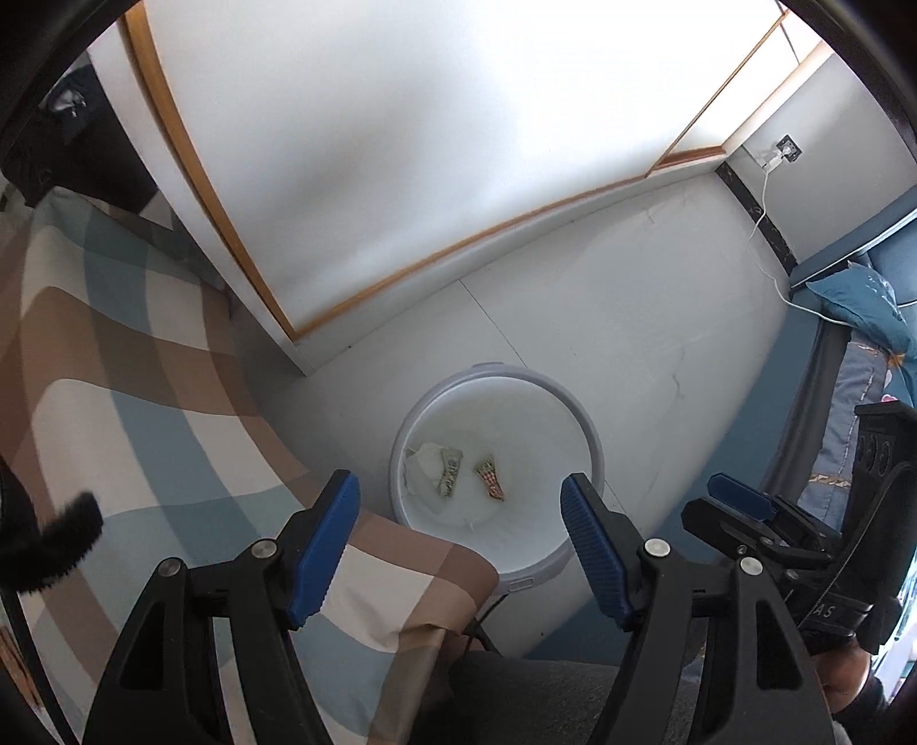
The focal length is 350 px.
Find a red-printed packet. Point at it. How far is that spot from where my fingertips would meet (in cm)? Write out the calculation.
Where the fingertips would meet: pixel (456, 482), depth ≈ 13.1 cm
Red-printed packet: pixel (490, 485), depth ≈ 49.4 cm
Forward = object depth − fingertip depth = 49.4 − 13.1 = 36.3 cm
Right of the fingertips ≈ 4.9 cm
Down from the fingertips ≈ 10.1 cm
Total distance = √(forward² + right² + down²) = √(36.3² + 4.9² + 10.1²) = 38.0 cm
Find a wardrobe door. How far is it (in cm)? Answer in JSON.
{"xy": [373, 143], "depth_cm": 21.1}
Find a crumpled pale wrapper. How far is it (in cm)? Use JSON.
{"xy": [422, 458], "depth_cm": 47.4}
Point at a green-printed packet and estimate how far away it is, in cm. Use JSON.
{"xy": [450, 470], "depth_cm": 48.7}
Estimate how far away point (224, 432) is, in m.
0.196
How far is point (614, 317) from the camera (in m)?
0.632
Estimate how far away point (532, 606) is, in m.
0.487
